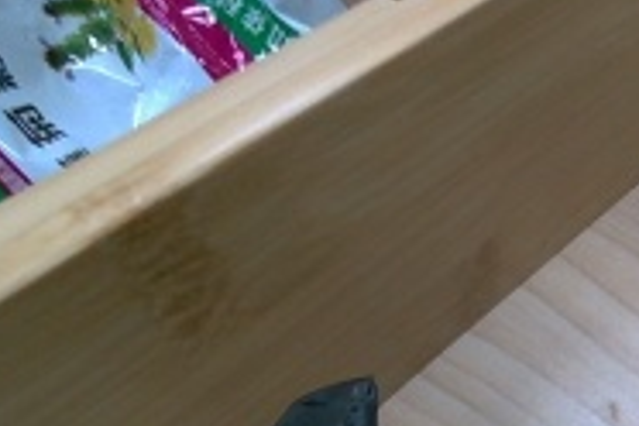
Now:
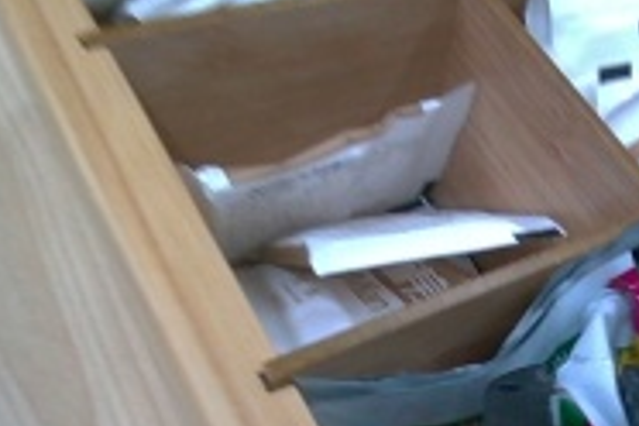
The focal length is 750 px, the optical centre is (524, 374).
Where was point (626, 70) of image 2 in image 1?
out of view
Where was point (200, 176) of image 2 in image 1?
out of view
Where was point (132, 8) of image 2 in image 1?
out of view
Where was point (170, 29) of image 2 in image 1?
out of view
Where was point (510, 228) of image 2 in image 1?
out of view
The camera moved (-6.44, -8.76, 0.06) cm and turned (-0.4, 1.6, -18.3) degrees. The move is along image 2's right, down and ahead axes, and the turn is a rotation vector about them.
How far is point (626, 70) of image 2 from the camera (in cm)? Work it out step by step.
In image 1: out of view, so can't triangulate
Estimated depth ≈ 16.3 cm
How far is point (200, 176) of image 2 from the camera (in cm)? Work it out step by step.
In image 1: out of view, so can't triangulate
Estimated depth ≈ 13.4 cm
